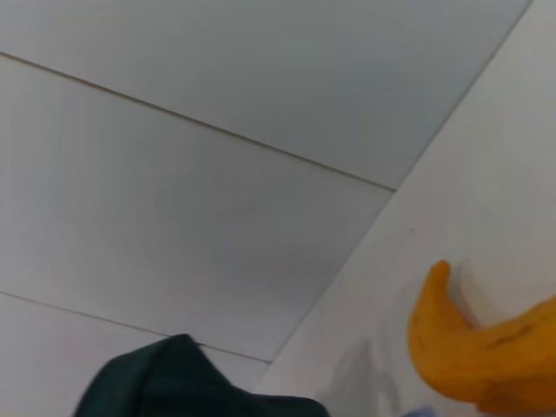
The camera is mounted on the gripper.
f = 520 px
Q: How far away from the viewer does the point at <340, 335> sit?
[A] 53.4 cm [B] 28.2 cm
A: A
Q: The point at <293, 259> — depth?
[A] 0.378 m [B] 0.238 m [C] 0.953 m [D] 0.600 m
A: D
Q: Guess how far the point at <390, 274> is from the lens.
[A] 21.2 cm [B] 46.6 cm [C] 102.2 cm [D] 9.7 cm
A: B
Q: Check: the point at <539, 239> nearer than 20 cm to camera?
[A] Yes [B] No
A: B
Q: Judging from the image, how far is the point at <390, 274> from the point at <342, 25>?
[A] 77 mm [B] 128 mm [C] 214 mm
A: C
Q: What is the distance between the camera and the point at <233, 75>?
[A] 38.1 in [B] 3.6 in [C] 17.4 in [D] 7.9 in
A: C
